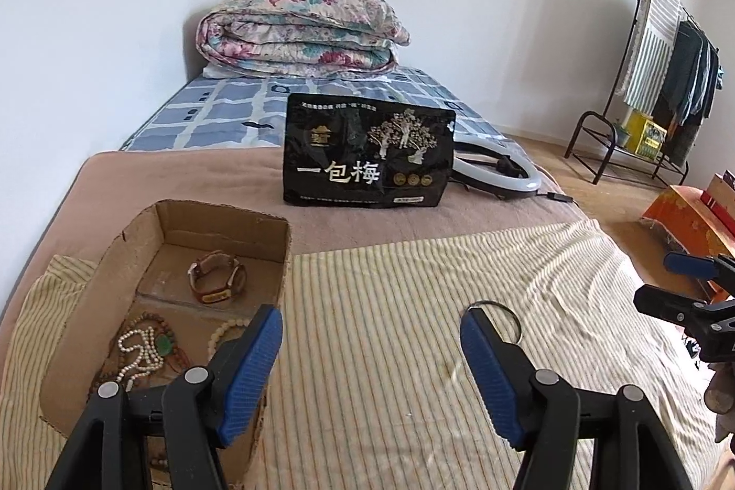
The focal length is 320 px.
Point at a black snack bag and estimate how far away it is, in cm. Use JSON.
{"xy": [359, 152], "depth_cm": 42.1}
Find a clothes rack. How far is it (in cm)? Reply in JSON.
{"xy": [609, 140], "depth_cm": 153.9}
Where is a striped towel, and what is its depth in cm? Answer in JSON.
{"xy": [380, 447], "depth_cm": 21.1}
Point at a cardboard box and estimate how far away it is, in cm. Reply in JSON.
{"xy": [141, 274], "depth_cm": 27.8}
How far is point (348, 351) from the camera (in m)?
0.278
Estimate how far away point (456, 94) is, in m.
1.681
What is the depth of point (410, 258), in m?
0.386
